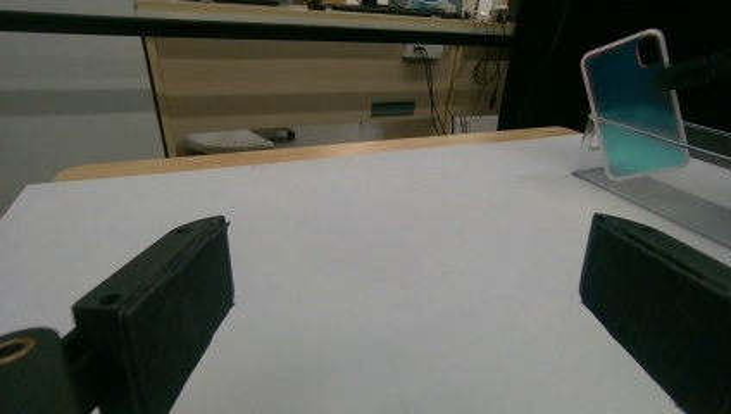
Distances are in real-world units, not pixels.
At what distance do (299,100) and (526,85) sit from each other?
2.837ft

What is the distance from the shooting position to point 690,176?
0.367 metres

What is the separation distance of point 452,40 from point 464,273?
114.7 centimetres

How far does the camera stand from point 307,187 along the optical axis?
37.5cm

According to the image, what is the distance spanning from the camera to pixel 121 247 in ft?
0.884

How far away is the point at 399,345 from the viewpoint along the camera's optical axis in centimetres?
20.9

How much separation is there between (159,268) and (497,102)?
1.901 m

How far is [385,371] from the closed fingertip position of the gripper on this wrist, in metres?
0.112

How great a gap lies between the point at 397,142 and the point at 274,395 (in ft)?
1.467

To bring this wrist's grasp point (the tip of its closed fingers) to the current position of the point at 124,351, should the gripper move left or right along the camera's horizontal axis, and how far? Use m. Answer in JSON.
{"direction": "left", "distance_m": 0.047}

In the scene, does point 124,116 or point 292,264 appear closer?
point 292,264

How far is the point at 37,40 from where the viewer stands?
40.49 inches

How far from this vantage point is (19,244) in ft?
0.866

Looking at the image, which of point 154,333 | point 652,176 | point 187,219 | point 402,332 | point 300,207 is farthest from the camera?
point 652,176

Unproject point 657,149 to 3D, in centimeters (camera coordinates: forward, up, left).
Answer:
(37.7, 5.9, -29.7)

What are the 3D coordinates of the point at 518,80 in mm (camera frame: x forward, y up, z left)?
(1424, 485, -581)

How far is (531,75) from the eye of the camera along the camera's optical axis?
1.377 meters

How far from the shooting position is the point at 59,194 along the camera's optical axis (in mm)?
329

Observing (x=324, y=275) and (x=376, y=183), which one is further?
(x=376, y=183)

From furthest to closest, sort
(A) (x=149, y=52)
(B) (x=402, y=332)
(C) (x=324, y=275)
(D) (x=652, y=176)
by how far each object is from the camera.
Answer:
(A) (x=149, y=52) → (D) (x=652, y=176) → (C) (x=324, y=275) → (B) (x=402, y=332)

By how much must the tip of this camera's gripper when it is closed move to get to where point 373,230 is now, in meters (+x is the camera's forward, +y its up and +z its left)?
(0.199, -0.012, 0.003)

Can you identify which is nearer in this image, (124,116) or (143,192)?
(143,192)

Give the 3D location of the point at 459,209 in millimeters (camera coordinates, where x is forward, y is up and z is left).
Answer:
(355, -2, -89)

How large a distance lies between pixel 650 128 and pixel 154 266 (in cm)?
46.5

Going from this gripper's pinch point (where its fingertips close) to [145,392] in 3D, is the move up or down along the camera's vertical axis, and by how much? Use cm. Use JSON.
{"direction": "down", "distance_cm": 2.3}

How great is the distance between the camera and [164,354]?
66 millimetres

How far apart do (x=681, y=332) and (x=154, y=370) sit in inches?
3.70
